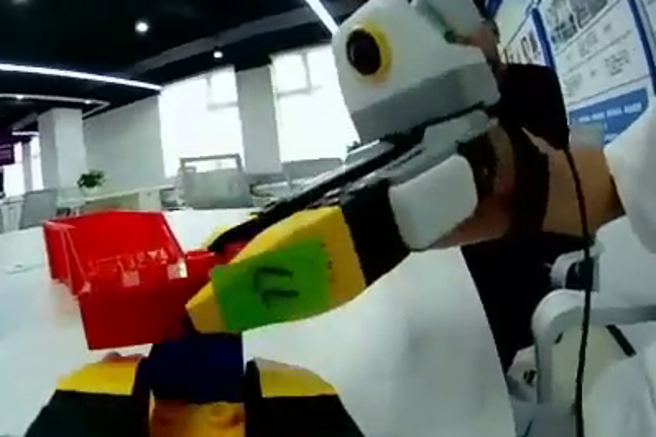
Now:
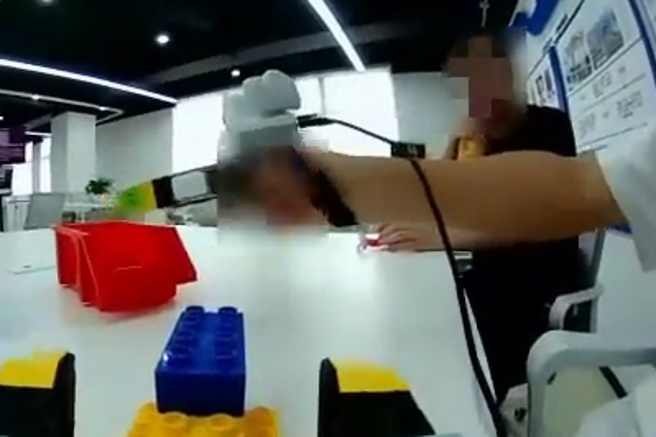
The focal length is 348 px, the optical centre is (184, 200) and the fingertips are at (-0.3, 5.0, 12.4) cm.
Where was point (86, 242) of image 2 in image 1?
[72, 235]
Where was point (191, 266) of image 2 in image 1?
[180, 251]
